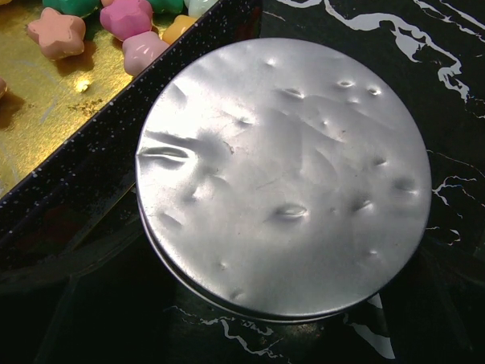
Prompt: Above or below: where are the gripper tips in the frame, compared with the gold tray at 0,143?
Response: below

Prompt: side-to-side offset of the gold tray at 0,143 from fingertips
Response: left by 120 mm

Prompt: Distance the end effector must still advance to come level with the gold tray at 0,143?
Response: 25 mm

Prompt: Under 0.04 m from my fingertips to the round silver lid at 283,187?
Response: no

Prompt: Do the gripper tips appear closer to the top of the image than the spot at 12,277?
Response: yes

